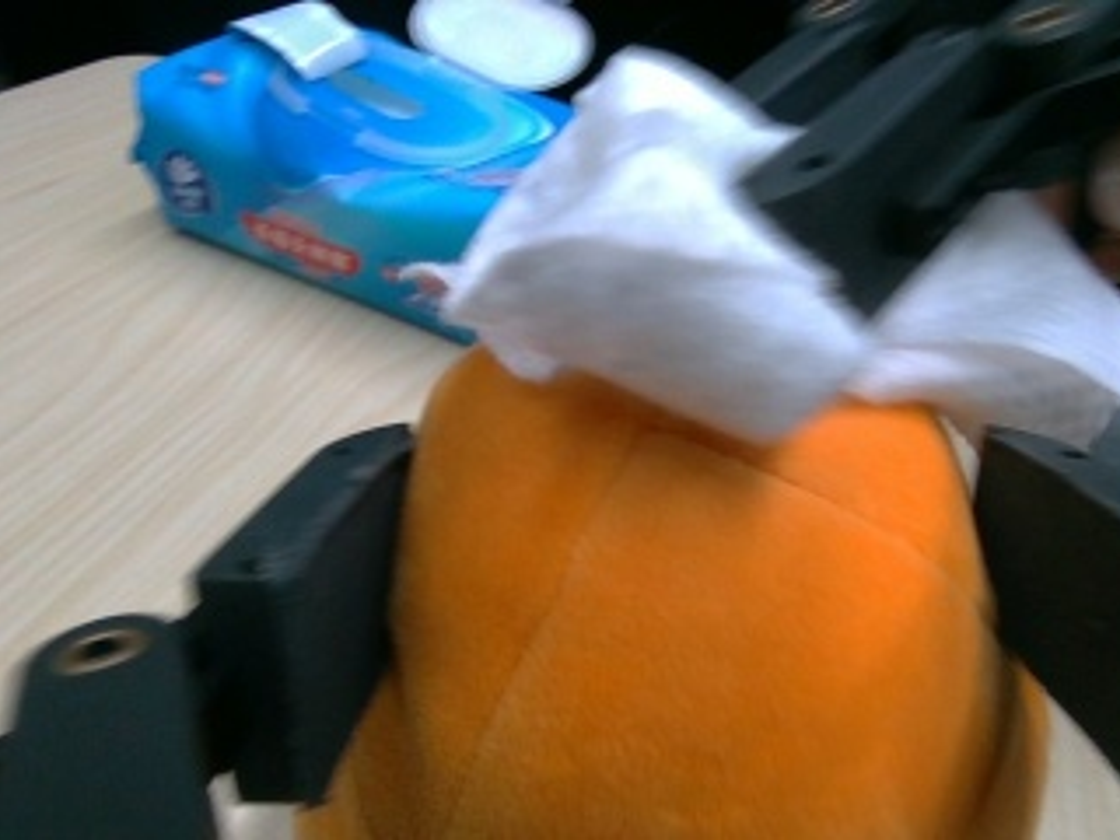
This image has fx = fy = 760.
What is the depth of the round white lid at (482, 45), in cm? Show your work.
Actual size ≈ 8.5 cm
Edges: (414, 45), (593, 45)
Size in pixels = 593 − 414 = 179 px
Distance = focal length × actual size ÷ size in pixels = 760 × 8.5 ÷ 179 = 36.1 cm
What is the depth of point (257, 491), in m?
0.238
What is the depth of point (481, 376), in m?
0.084
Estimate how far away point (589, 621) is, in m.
0.069
